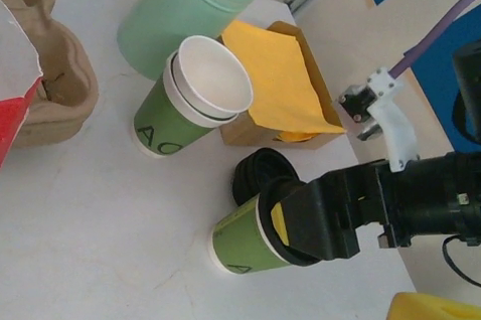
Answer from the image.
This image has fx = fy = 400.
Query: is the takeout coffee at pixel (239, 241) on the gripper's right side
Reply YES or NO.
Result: YES
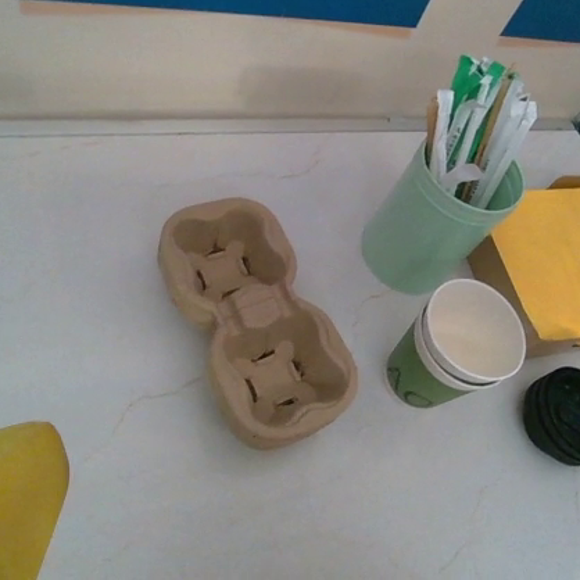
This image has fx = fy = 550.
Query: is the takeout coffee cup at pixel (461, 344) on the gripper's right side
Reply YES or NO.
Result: YES
